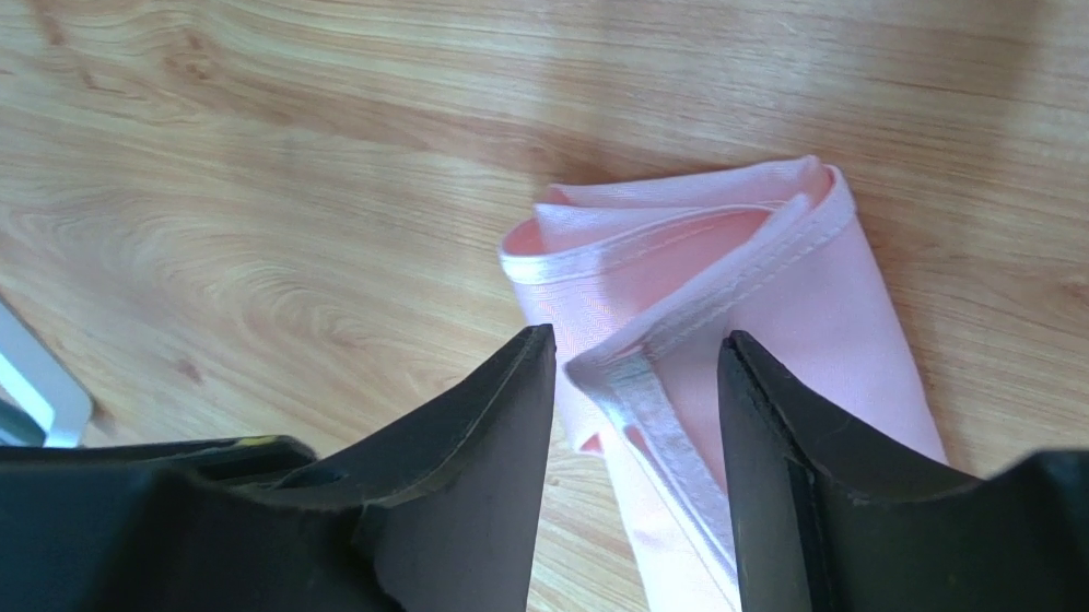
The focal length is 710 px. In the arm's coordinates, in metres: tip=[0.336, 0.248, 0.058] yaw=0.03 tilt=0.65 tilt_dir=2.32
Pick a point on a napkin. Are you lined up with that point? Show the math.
Napkin: pixel (765, 282)
Where the gripper would land if lowered vertically: (632, 344)
Error right in the image ≈ 0.024 m
Error up in the image ≈ 0.013 m
Image right, in the arm's axes = (cos(yaw), sin(yaw)) = (cos(0.03), sin(0.03)) = (1.000, 0.030)
Image up, in the arm's axes = (-sin(yaw), cos(yaw)) = (-0.030, 1.000)
Move = error right × image right + error up × image up = 0.024 × (1.000, 0.030) + 0.013 × (-0.030, 1.000) = (0.024, 0.014) m
New position = tip + move = (0.336, 0.248) + (0.024, 0.014) = (0.360, 0.262) m
Length of the move = √(0.024² + 0.014²) = 0.028 m
Lined up (within 0.02 m)? 0.028 ≥ 0.02, so no
